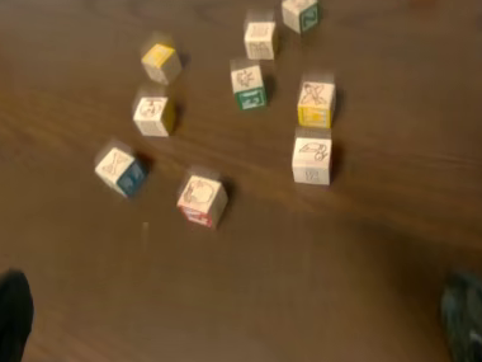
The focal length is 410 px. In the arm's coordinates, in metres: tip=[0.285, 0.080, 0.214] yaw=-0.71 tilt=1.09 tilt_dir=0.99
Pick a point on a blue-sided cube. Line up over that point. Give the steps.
Blue-sided cube: pixel (118, 169)
Going straight down, the gripper lands: below the image
Error right in the image ≈ -0.148 m
Error up in the image ≈ 0.188 m
Image right, in the arm's axes = (cos(yaw), sin(yaw)) = (cos(-0.71), sin(-0.71)) = (0.758, -0.652)
Image up, in the arm's axes = (-sin(yaw), cos(yaw)) = (0.652, 0.758)
Move = error right × image right + error up × image up = -0.148 × (0.758, -0.652) + 0.188 × (0.652, 0.758) = (0.010, 0.239) m
New position = tip + move = (0.285, 0.080) + (0.010, 0.239) = (0.295, 0.319) m
Distance to move = √(0.010² + 0.239²) = 0.239 m
Lined up already (within 0.02 m)? 0.239 ≥ 0.02, so no
